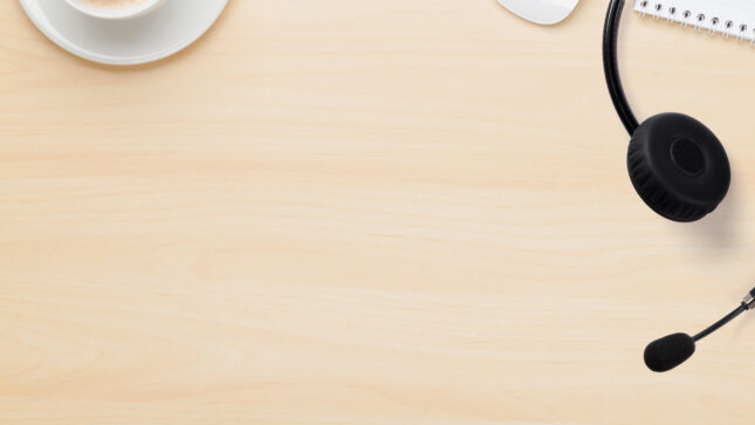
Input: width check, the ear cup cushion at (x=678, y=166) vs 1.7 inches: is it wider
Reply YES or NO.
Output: YES
